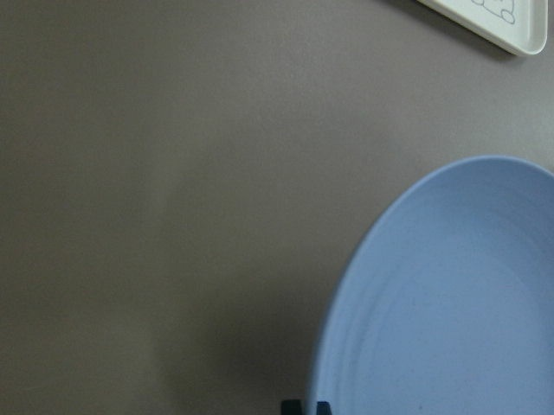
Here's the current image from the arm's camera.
In terms of distance from the camera, does the spot at [33, 361] exceed the spot at [271, 65]?
No
Where along the depth axis is the spot at [219, 130], counting from the camera?
It's 24.0 centimeters away.
What's the distance between the spot at [538, 178] and the spot at [33, 361]?
I get 26.4 centimeters.
Determine whether the spot at [447, 195] is positioned at a distance of less than 30 centimeters from the camera.
Yes
Which of the two, the spot at [282, 54] or the spot at [12, 130], is further from the camera?
My answer is the spot at [282, 54].
